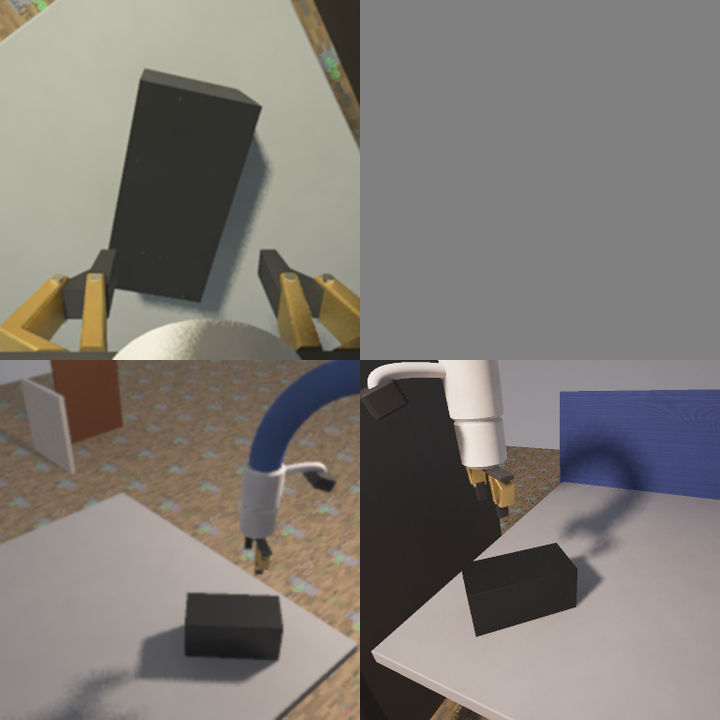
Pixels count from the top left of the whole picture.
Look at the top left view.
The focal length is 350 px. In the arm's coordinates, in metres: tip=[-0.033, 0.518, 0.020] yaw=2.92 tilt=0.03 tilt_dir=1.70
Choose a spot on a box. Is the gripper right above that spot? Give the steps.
Box: pixel (179, 182)
Spot straight below the gripper: (176, 170)
Gap right in the picture: about 0.002 m
Gap up in the picture: about -0.010 m
Picture right, in the arm's axes = (cos(yaw), sin(yaw)) = (cos(2.92), sin(2.92)) = (-0.976, 0.220)
Picture up, in the arm's axes = (-sin(yaw), cos(yaw)) = (-0.220, -0.976)
Move = gap right * picture right + gap up * picture up = 0.002 * (-0.976, 0.220) + (-0.010) * (-0.220, -0.976) = (0.000, 0.010) m
Target = tip + move = (-0.033, 0.518) + (0.000, 0.010) = (-0.033, 0.528) m
Length of the move = sqrt(0.000^2 + 0.010^2) = 0.010 m
Lined up (within 0.02 m)? 0.010 < 0.02, so yes
